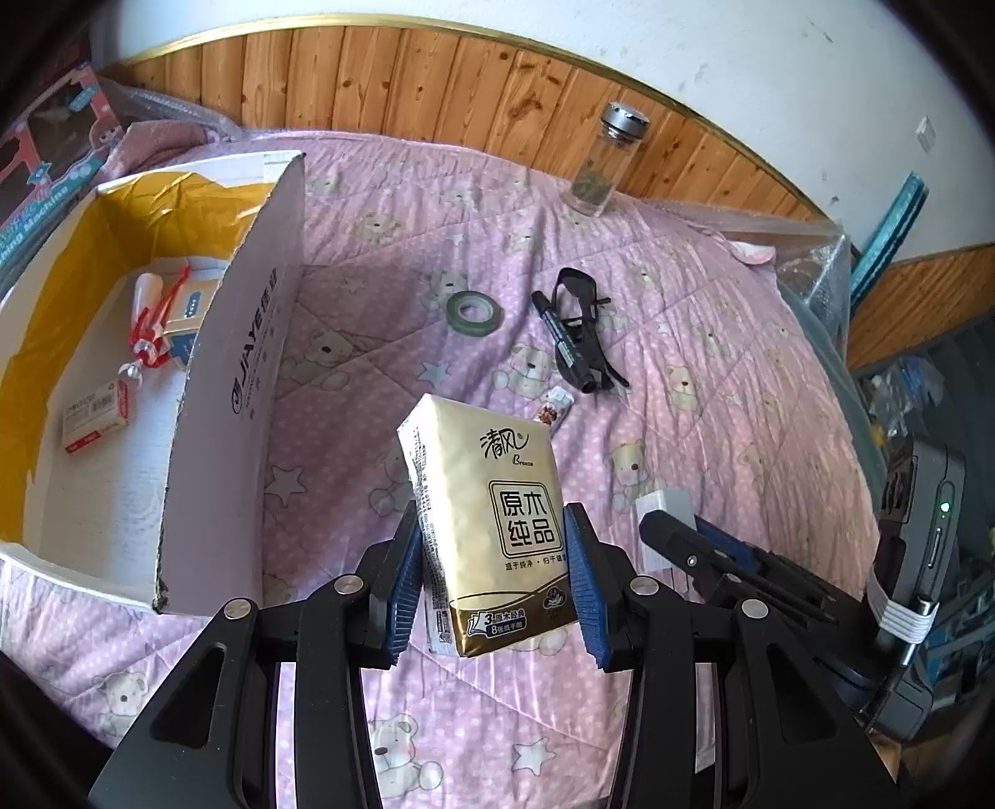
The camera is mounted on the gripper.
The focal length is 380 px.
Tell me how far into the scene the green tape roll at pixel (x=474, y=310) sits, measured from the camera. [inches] 13.2
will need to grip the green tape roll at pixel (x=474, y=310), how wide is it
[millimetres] 50
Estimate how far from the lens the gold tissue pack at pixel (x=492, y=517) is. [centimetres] 10.1
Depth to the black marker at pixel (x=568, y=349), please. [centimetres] 30.6
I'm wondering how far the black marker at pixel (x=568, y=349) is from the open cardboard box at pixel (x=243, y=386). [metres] 0.238
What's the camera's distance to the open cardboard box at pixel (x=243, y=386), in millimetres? 170
